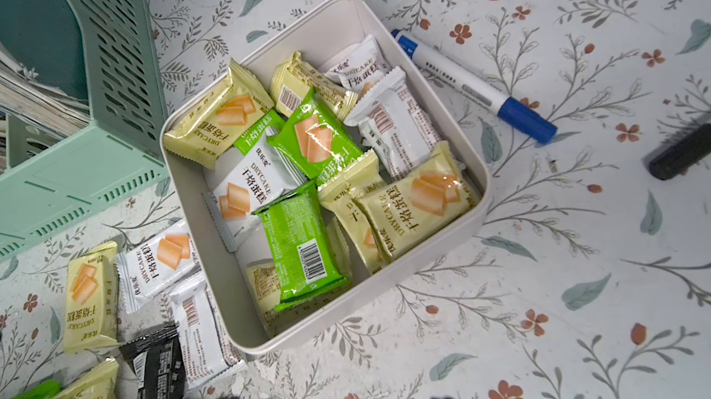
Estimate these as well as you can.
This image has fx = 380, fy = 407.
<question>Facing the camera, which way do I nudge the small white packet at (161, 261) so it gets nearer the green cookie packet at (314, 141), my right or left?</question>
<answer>left</answer>
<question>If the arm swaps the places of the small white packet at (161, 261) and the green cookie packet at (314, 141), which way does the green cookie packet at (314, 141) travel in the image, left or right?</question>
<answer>left</answer>
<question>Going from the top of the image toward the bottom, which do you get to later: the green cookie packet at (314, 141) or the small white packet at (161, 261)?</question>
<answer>the small white packet</answer>
